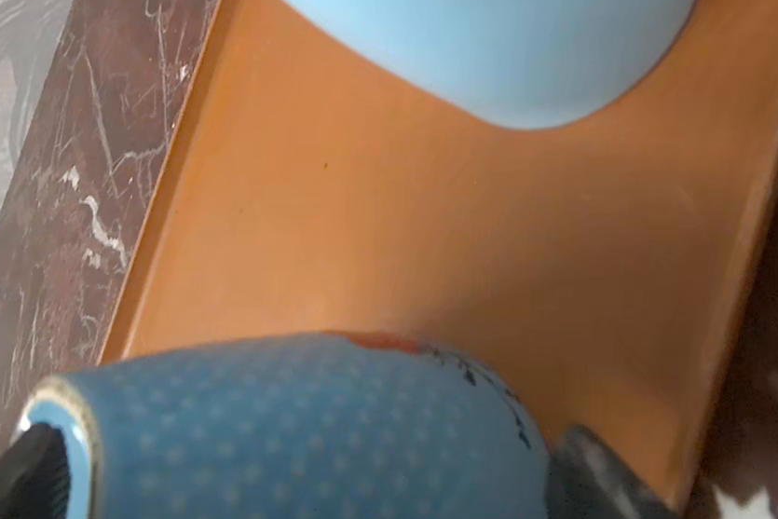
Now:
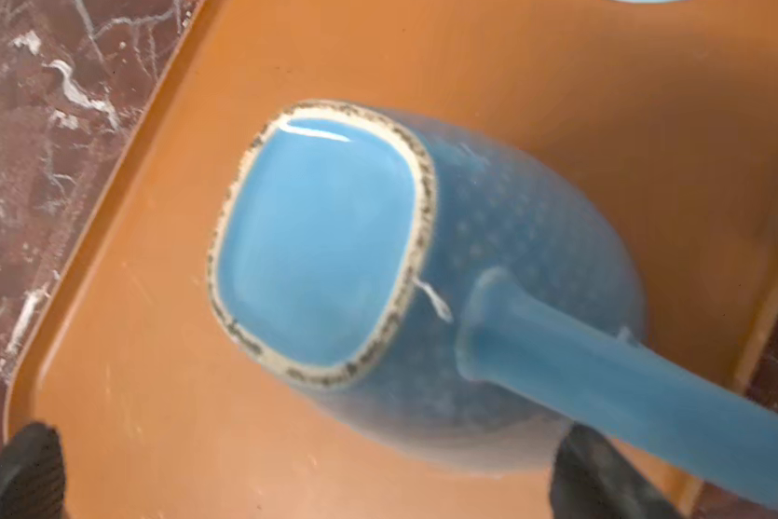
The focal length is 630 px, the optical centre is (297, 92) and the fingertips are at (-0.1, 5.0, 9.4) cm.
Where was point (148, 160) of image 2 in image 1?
[142, 306]
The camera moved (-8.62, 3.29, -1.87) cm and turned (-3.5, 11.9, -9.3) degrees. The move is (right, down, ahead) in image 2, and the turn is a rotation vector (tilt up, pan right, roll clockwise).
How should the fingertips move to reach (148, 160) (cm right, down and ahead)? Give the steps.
Same point in image 1: (142, 306)
Lens distortion: small
With the camera's turn undone = (142, 306) rotated by (3.5, -11.9, 9.3) degrees = (-34, 239)
Disparity in x = -34 - 148 = -182 px
Pixels from centre = -34 - 297 = -331 px
Depth = (focal length * move right - pixels from centre * move ahead) / disparity = (630 * (-8.62) - (-331) * (-1.87)) / (-182) = (-5430.6 - 618.97) / (-182) = -6049.57 / (-182) = 33.2 cm
Right of the camera: about -7.8 cm
Down from the camera: about 3.3 cm
From the fingertips = (right, down, depth) - fingertips = (-7.8, 3.3, 33.2) - (-0.1, 5.0, 9.4) = (-7.7, -1.7, 23.8) cm
Would closing now pinch that exact spot? no
